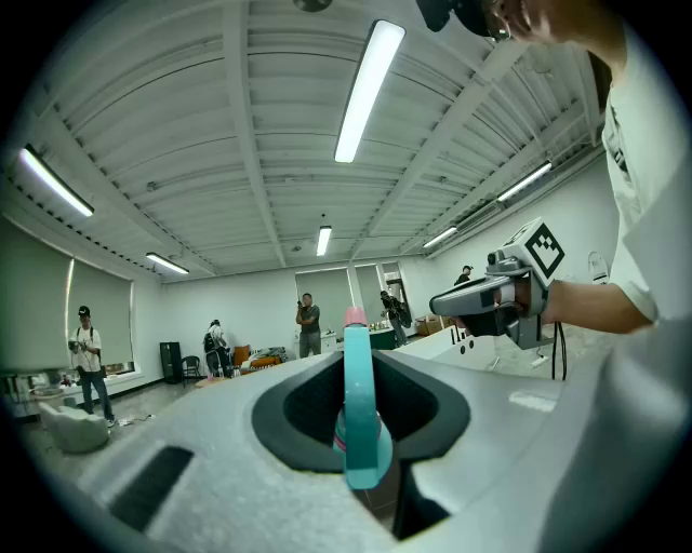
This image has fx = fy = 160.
Q: Pixel column 231, row 319 farther than pixel column 220, row 163 by? Measure in feet.
A: 7.9
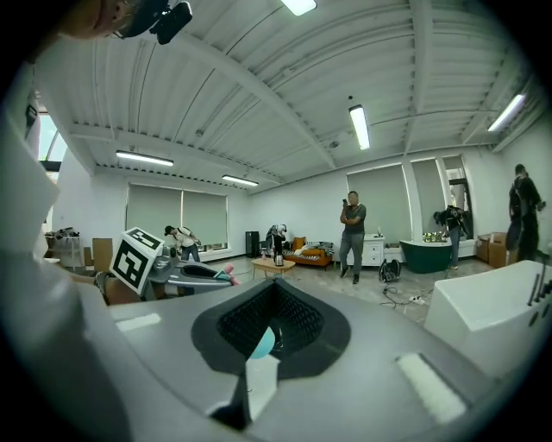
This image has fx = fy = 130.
Q: Pixel column 267, row 198 farther than pixel column 195, row 188 by? Measure in feet.
A: 3.4
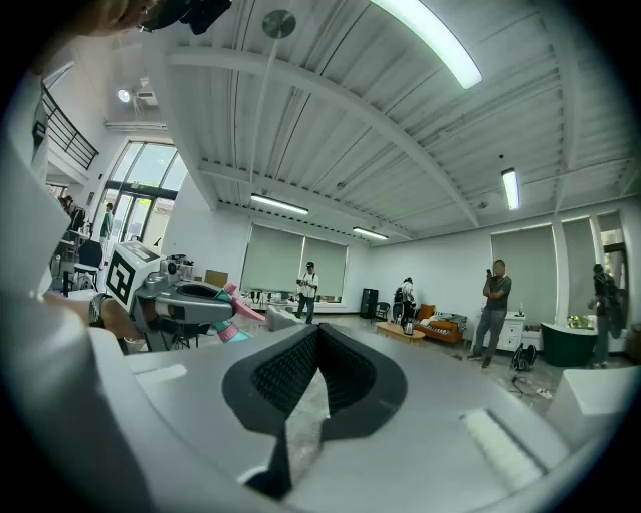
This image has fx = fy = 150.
Q: Pixel column 418, row 279 farther than pixel column 453, row 255 by? Measure in feet.
A: 2.6
